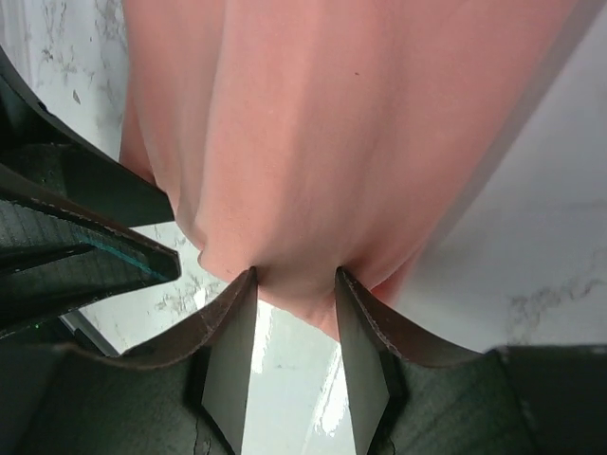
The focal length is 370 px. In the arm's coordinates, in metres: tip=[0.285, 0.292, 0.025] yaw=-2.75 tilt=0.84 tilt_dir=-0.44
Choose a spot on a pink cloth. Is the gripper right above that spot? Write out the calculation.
Pink cloth: at (310, 133)
Where the gripper would land: (301, 277)
Offset right in the image: about 0.005 m
Offset up in the image: about 0.057 m
Image right, in the arm's axes = (cos(yaw), sin(yaw)) = (cos(-2.75), sin(-2.75)) = (-0.924, -0.382)
Image up, in the arm's axes = (-sin(yaw), cos(yaw)) = (0.382, -0.924)
Move = offset right * image right + offset up * image up = 0.005 * (-0.924, -0.382) + 0.057 * (0.382, -0.924) = (0.017, -0.055) m
Goal = tip + move = (0.285, 0.292) + (0.017, -0.055) = (0.302, 0.237) m
Distance to move = sqrt(0.017^2 + (-0.055)^2) = 0.058 m
Lined up (within 0.02 m)? 0.058 >= 0.02, so no
